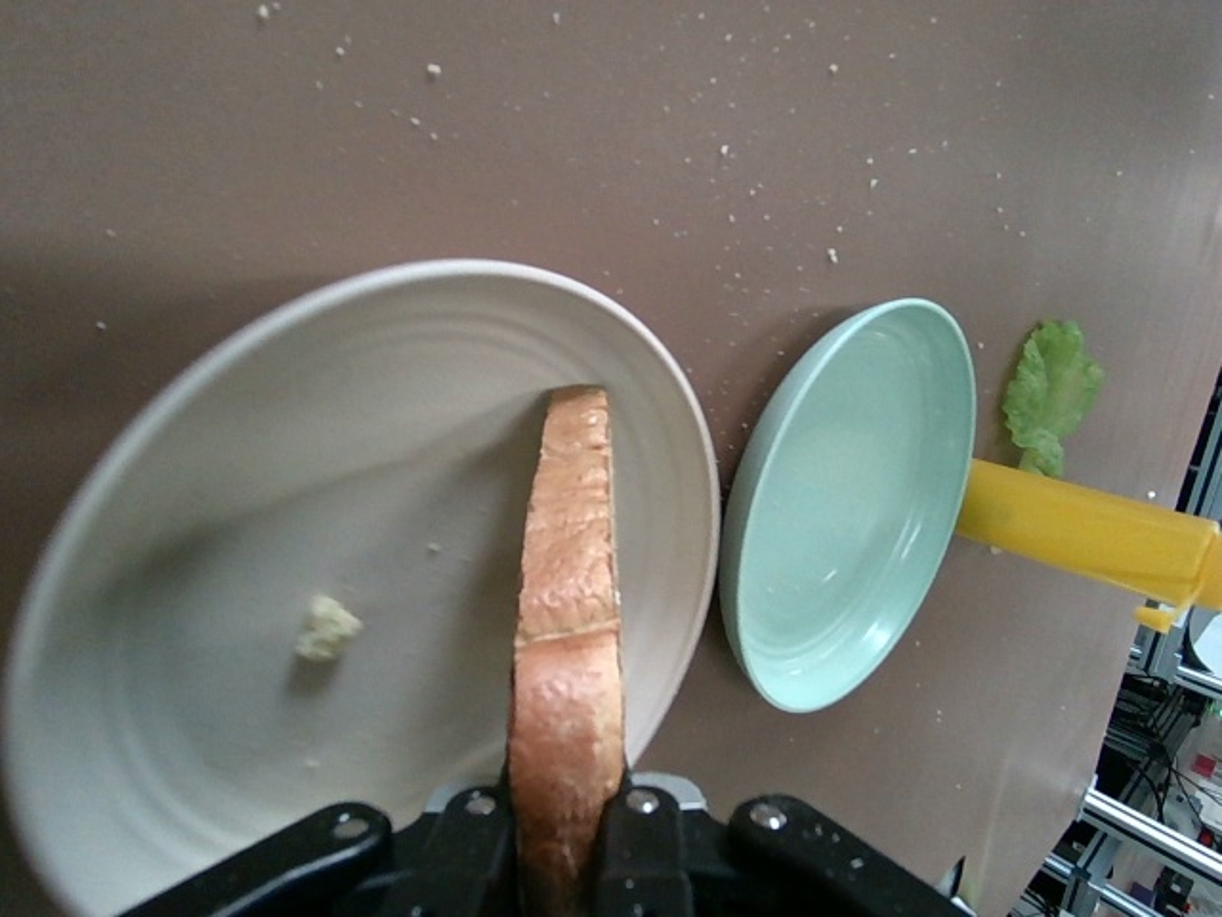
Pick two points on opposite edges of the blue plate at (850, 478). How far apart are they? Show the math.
Actual size ≈ 19.0 cm
Edges: (772, 702), (918, 300)
Apparent size = √((918 − 772)² + (702 − 300)²) = 428 px
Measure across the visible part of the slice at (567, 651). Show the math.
Actual size ≈ 1.6 cm
Edges: (516, 651), (617, 651)
Apparent size = 617 − 516 = 101 px
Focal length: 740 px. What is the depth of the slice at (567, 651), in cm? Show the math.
Distance = focal length × actual size / apparent size = 740 × 1.6 / 101 = 11.7 cm
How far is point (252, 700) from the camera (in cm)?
18.7
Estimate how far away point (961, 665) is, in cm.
58.2
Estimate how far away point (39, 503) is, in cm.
14.8
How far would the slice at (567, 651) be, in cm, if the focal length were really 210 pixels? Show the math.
Distance = focal length × actual size / apparent size = 210 × 1.6 / 101 = 3.3 cm
